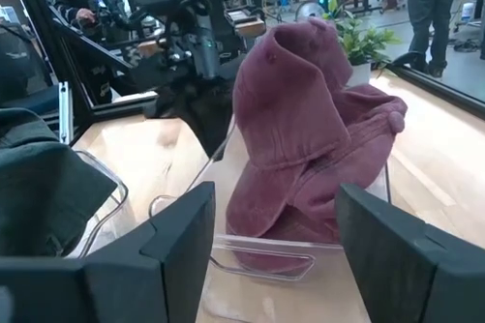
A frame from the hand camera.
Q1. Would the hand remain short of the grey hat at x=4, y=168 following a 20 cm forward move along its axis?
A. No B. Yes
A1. A

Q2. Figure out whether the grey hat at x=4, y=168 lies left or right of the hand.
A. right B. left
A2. B

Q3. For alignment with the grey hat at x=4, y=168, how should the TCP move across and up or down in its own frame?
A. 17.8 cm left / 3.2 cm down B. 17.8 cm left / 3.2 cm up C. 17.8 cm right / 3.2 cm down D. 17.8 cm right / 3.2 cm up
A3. A

